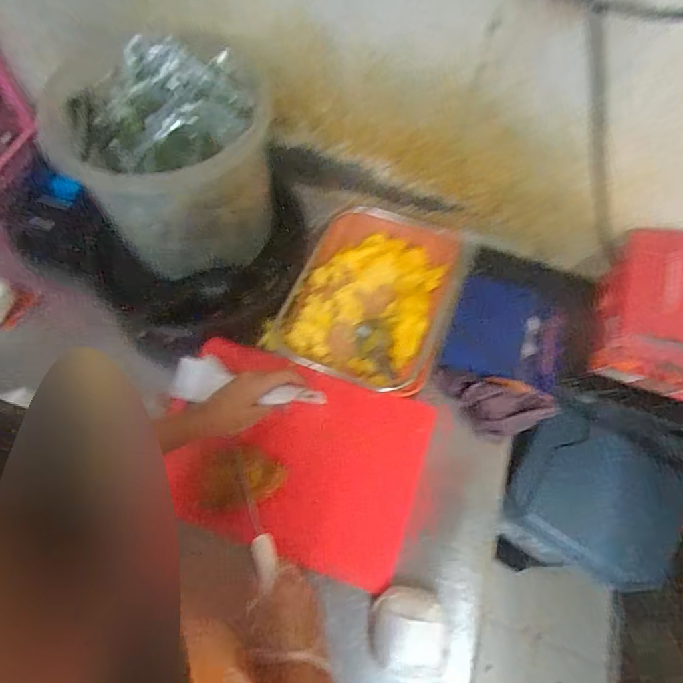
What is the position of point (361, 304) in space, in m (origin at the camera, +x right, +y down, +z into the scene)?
(0.031, -0.057, 0.734)

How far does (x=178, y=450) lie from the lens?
0.56 meters

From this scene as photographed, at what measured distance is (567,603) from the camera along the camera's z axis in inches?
44.67

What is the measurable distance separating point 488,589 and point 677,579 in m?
0.41

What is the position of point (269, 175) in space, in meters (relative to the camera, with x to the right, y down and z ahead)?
(-0.113, -0.260, 0.750)

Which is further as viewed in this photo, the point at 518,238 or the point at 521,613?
the point at 521,613

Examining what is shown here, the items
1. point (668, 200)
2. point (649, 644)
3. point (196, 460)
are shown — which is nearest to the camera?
point (196, 460)

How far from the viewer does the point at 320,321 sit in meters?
0.70

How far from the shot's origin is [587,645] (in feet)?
3.64

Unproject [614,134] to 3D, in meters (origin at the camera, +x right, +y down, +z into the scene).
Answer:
(0.323, -0.245, 0.566)

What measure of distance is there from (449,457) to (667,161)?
47.8 centimetres

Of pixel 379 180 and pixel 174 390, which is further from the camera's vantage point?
pixel 379 180

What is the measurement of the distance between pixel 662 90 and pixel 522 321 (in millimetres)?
317

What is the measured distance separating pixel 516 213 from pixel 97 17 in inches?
24.97

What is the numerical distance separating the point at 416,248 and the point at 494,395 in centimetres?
26.1

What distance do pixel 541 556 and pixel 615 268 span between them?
69.1cm

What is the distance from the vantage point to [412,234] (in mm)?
754

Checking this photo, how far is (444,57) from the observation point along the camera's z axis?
1.824 ft

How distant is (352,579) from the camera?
56.0 cm

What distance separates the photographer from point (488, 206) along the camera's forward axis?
0.72 m

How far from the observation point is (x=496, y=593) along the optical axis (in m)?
1.18

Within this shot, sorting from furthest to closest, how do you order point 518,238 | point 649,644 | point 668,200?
point 649,644 → point 518,238 → point 668,200
